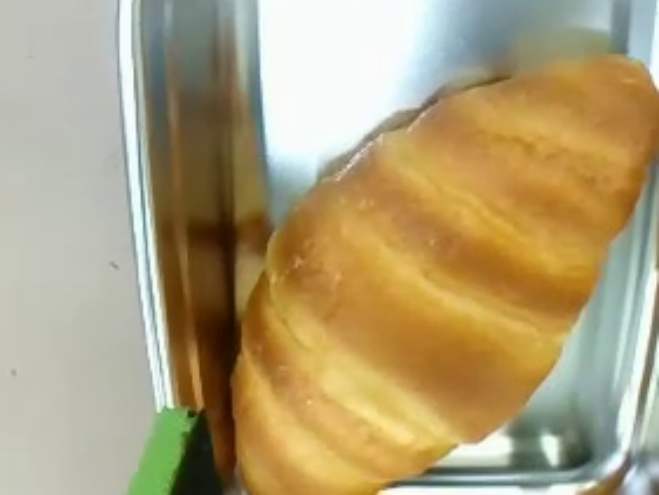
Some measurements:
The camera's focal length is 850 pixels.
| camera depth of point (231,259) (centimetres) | 20.4 |
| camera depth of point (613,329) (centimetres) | 21.4 |
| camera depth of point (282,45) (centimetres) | 18.7 |
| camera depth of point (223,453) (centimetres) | 20.6 |
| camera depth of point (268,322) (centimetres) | 18.5 |
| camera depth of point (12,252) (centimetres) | 22.3 |
